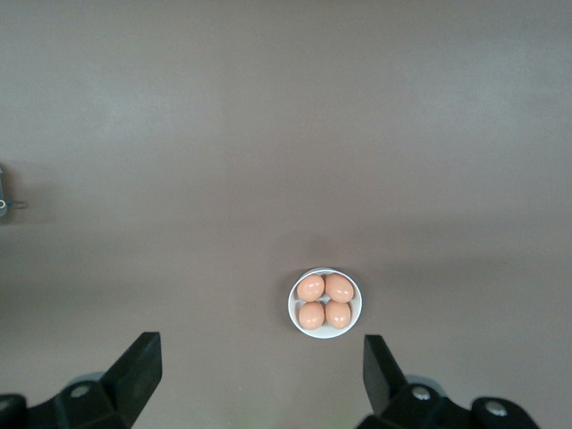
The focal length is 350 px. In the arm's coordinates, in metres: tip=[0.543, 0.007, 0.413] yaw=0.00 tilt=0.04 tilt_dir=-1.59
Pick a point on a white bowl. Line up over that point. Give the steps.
White bowl: at (326, 331)
Spot straight below the gripper: (279, 212)
Error right in the image ≈ 0.075 m
Error up in the image ≈ -0.190 m
Image right, in the arm's axes = (cos(yaw), sin(yaw)) = (cos(0.00), sin(0.00)) = (1.000, 0.000)
Image up, in the arm's axes = (-sin(yaw), cos(yaw)) = (0.000, 1.000)
Move = error right × image right + error up × image up = 0.075 × (1.000, 0.000) + (-0.190) × (0.000, 1.000) = (0.075, -0.190) m
Target = tip + move = (0.543, 0.007) + (0.075, -0.190) = (0.618, -0.183) m
Length of the move = √(0.075² + (-0.190)²) = 0.204 m
Lined up before moving (within 0.02 m)? 0.204 ≥ 0.02, so no
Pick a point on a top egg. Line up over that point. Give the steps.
Top egg: at (310, 288)
Spot straight below the gripper: (279, 212)
Error right in the image ≈ 0.048 m
Error up in the image ≈ -0.115 m
Image right, in the arm's axes = (cos(yaw), sin(yaw)) = (cos(0.00), sin(0.00)) = (1.000, 0.000)
Image up, in the arm's axes = (-sin(yaw), cos(yaw)) = (0.000, 1.000)
Move = error right × image right + error up × image up = 0.048 × (1.000, 0.000) + (-0.115) × (0.000, 1.000) = (0.048, -0.115) m
Target = tip + move = (0.543, 0.007) + (0.048, -0.115) = (0.591, -0.108) m
Length of the move = √(0.048² + (-0.115)²) = 0.125 m
Lined up before moving (within 0.02 m)? 0.125 ≥ 0.02, so no
